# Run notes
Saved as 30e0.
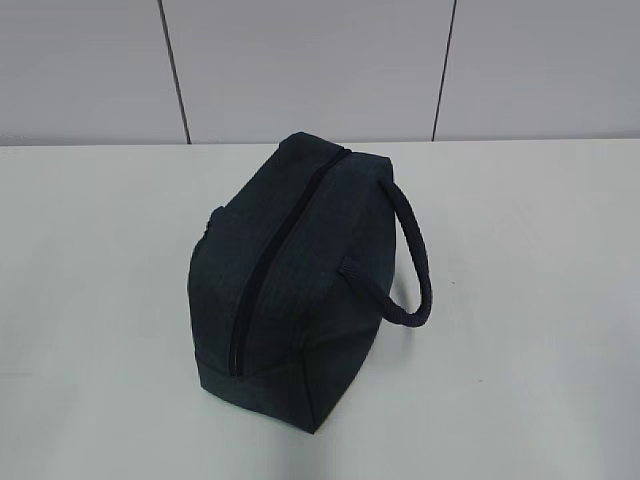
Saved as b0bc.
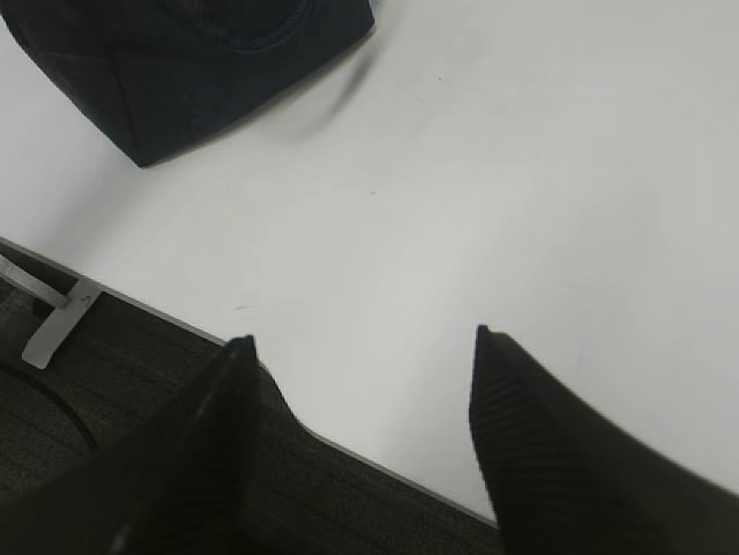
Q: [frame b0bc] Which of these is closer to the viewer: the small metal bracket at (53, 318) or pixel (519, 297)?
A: pixel (519, 297)
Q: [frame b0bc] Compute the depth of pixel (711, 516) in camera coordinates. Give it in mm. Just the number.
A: 61
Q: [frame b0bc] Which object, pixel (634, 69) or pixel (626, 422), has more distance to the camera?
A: pixel (634, 69)
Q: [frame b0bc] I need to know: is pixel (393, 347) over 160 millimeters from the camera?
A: Yes
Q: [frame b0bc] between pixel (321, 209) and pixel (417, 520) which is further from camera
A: pixel (417, 520)
